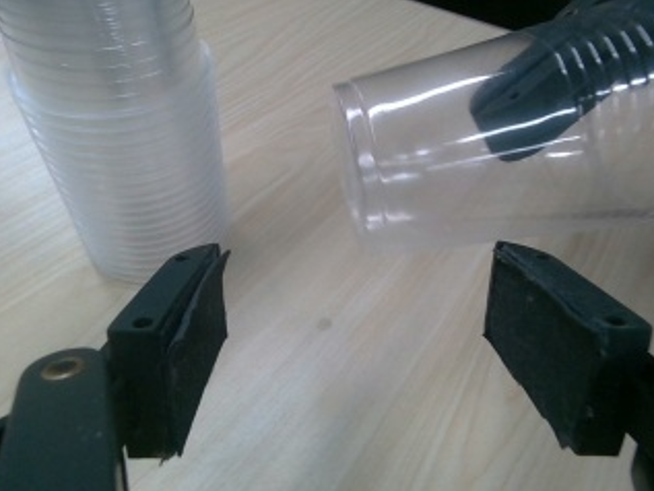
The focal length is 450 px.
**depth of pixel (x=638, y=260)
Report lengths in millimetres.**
248

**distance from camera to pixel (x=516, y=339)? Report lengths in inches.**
3.6

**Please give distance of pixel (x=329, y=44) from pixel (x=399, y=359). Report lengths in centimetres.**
30.8

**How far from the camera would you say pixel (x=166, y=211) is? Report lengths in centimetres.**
17.9

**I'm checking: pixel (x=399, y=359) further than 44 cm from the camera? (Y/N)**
N

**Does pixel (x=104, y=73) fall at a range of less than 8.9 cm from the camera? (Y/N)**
N

